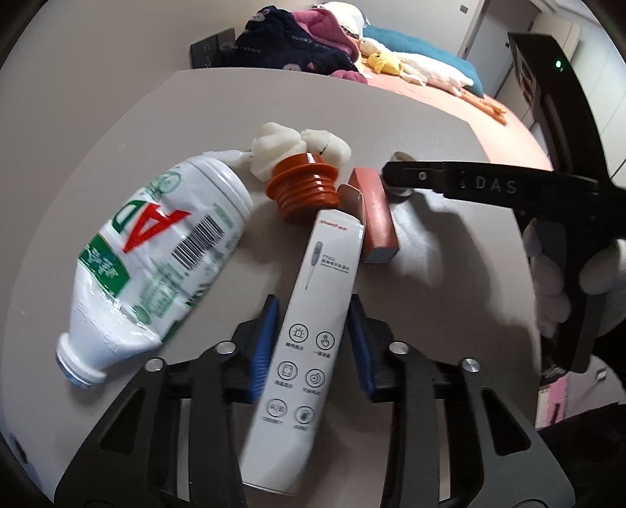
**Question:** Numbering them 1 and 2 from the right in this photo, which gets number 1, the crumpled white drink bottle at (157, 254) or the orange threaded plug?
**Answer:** The orange threaded plug.

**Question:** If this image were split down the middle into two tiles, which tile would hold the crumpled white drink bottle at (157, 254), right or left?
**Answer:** Left.

